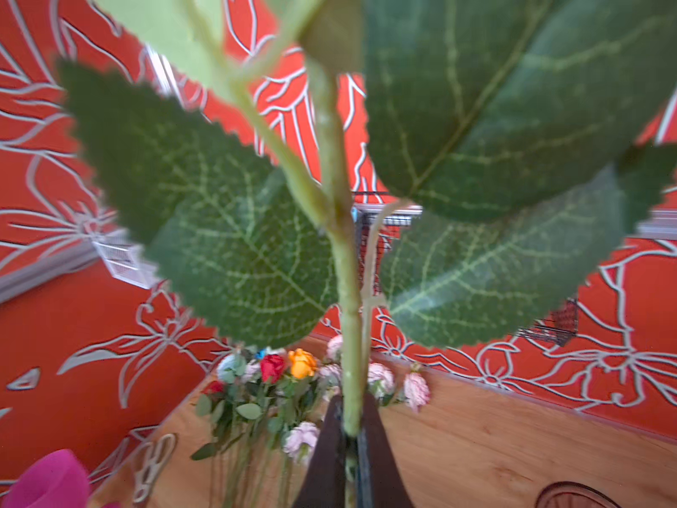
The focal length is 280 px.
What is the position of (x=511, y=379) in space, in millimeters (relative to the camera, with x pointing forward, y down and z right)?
(624, 262, 390)

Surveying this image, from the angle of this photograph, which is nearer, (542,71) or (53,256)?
(542,71)

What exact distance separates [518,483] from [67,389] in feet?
2.896

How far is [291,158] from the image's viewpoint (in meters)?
0.064

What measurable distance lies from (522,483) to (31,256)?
94.9 centimetres

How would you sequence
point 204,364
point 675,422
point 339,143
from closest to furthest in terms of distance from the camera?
point 339,143 → point 675,422 → point 204,364

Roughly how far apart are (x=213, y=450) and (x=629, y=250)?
34.01 inches

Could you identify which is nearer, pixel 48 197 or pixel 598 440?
pixel 598 440

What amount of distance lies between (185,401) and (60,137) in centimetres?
62.0

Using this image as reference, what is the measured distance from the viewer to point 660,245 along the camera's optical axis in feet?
1.316

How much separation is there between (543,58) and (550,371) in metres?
0.718

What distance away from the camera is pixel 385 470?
0.065 meters

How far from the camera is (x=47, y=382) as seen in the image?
588 millimetres

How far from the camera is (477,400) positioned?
2.023ft

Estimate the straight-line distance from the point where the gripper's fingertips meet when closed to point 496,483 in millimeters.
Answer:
575

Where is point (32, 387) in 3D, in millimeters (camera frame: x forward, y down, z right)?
(570, 234, -574)

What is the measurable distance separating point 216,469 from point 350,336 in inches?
27.89

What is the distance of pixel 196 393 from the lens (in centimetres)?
79.4

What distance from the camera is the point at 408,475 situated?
0.527m

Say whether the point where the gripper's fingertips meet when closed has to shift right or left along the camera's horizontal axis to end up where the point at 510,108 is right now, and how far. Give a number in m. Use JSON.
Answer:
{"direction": "right", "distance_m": 0.023}

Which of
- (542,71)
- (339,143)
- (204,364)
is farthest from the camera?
(204,364)

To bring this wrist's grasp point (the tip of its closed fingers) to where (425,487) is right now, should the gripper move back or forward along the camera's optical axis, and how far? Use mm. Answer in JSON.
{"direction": "forward", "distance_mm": 411}

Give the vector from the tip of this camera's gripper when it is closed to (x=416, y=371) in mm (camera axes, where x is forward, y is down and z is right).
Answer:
(614, 226, 192)

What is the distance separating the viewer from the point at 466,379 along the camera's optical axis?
66.8cm

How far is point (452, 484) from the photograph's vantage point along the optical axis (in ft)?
1.644

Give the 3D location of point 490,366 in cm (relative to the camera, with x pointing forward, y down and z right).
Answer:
(63.8, 23.9, 34.9)

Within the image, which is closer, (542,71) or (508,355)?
(542,71)
